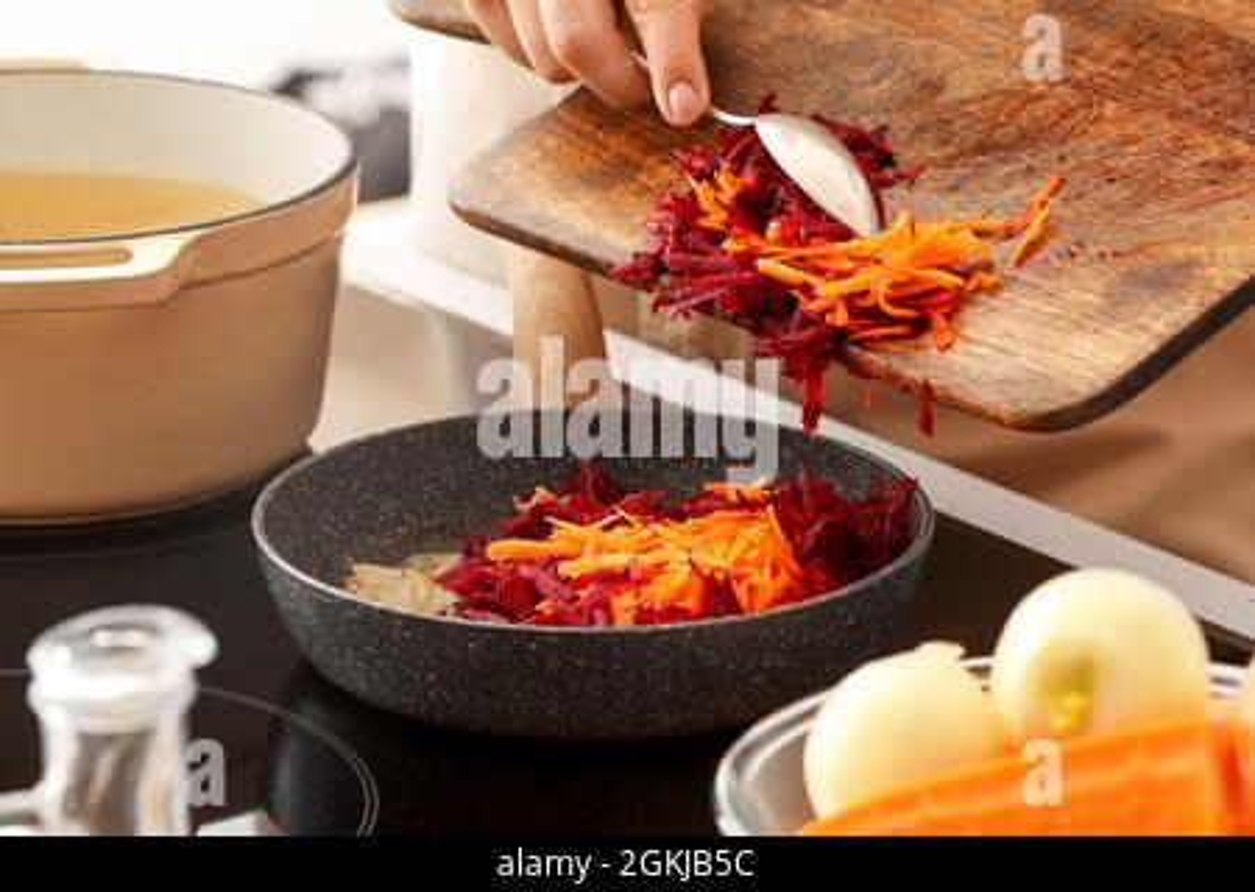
Tell which is farther away: the black speckled frying pan located at (545, 662) or the carrot located at (1089, 793).
Answer:
The black speckled frying pan
From this vantage point, how far off is the metal spoon, in feet?
Answer:
5.4 feet
I'd like the real length of the pan rim, please. Give it in feet.
Answer:
0.8 feet
